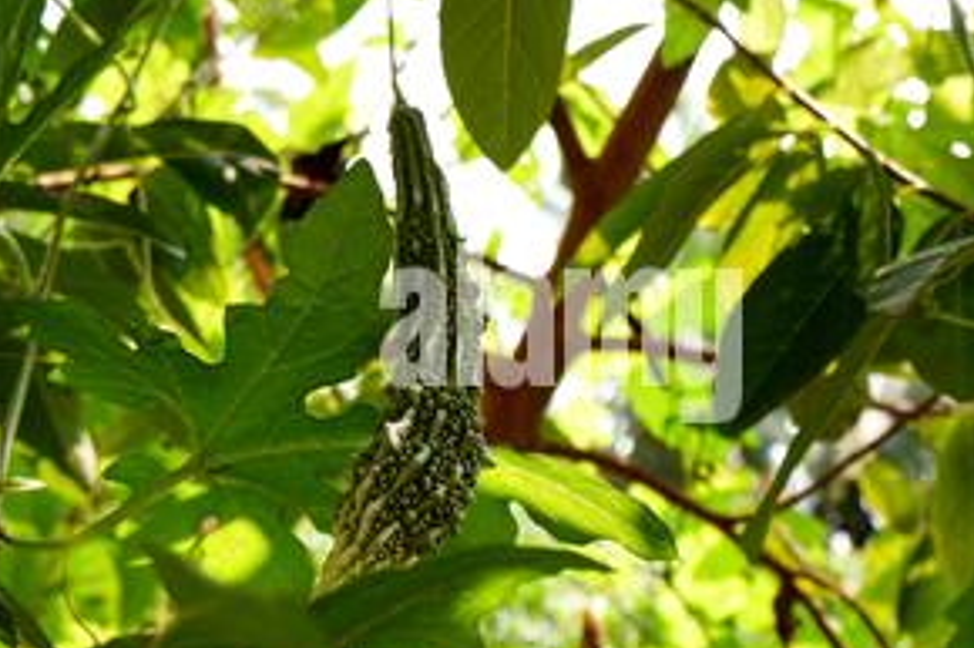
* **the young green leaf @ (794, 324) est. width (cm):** 5
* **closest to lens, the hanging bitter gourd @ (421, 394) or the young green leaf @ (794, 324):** hanging bitter gourd
